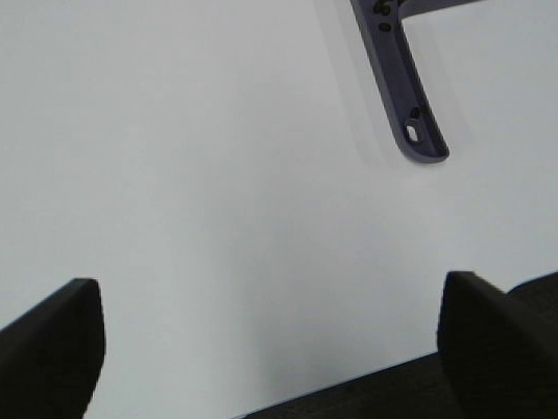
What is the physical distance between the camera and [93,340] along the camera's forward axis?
11.4 centimetres

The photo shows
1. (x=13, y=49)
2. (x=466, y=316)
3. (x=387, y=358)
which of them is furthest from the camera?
(x=13, y=49)

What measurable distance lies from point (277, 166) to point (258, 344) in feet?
0.434

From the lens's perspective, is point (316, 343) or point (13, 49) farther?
point (13, 49)

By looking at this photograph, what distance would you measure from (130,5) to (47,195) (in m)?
0.185

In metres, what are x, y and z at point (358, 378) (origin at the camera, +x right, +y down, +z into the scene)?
(0.052, 0.111, 0.349)

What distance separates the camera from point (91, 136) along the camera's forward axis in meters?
0.419

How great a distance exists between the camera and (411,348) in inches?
13.75

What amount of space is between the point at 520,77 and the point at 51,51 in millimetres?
393

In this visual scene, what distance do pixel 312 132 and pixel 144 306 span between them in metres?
0.182

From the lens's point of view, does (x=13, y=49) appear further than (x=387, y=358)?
Yes

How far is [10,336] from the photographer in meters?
0.091

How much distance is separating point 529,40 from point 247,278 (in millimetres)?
294

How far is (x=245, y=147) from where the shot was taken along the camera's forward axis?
15.96 inches

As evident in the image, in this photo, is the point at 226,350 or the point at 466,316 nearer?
the point at 466,316

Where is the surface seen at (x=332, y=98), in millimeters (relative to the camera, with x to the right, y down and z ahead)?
(43, -90, 413)

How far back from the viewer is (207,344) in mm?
361

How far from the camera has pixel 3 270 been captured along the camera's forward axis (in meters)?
0.391

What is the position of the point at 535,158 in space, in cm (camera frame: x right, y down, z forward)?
(18.9, -3.8, 38.5)

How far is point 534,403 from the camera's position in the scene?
8.7cm

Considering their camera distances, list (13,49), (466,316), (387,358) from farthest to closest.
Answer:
(13,49), (387,358), (466,316)

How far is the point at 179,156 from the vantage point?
0.407 metres

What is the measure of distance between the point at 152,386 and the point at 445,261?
8.58 inches
